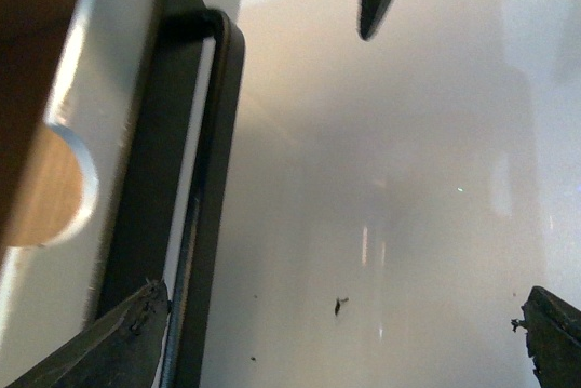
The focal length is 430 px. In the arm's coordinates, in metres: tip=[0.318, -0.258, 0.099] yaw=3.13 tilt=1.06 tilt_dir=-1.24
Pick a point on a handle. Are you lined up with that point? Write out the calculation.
Handle: pixel (202, 213)
Going straight down, the gripper lands at: (480, 368)
Offset right in the picture: about -0.060 m
Offset up in the picture: about 0.040 m
Picture right, in the arm's axes = (cos(yaw), sin(yaw)) = (cos(3.13), sin(3.13)) = (-1.000, 0.012)
Picture up, in the arm's axes = (-sin(yaw), cos(yaw)) = (-0.012, -1.000)
Move = offset right * picture right + offset up * picture up = -0.060 * (-1.000, 0.012) + 0.040 * (-0.012, -1.000) = (0.060, -0.041) m
Target = tip + move = (0.318, -0.258) + (0.060, -0.041) = (0.378, -0.299) m
Length of the move = sqrt(0.060^2 + (-0.041)^2) = 0.073 m
Lined up (within 0.02 m)? 0.073 >= 0.02, so no
